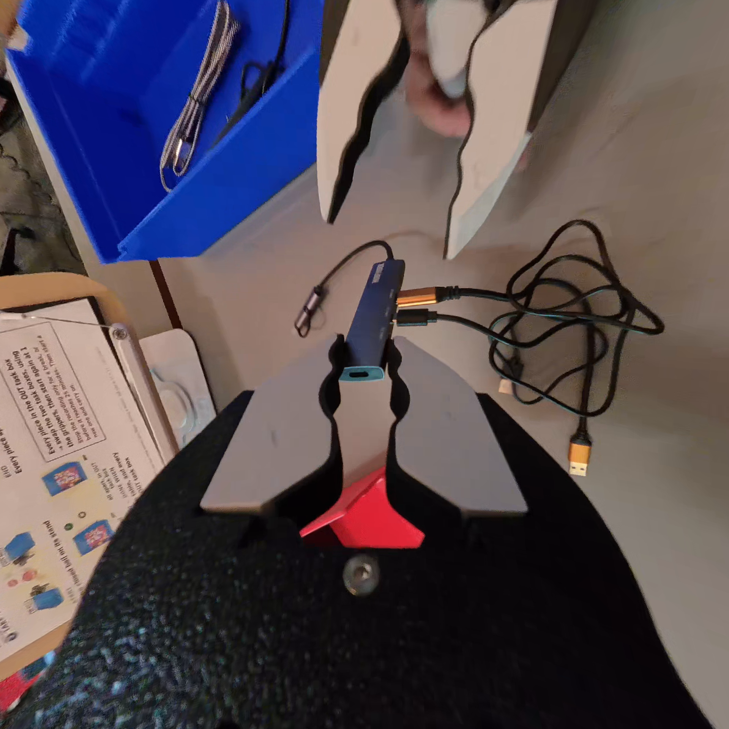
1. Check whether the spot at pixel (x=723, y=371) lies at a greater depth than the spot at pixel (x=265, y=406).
Yes.
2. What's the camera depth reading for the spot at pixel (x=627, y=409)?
9.3 in.
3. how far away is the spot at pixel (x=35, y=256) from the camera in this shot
74.2 in.
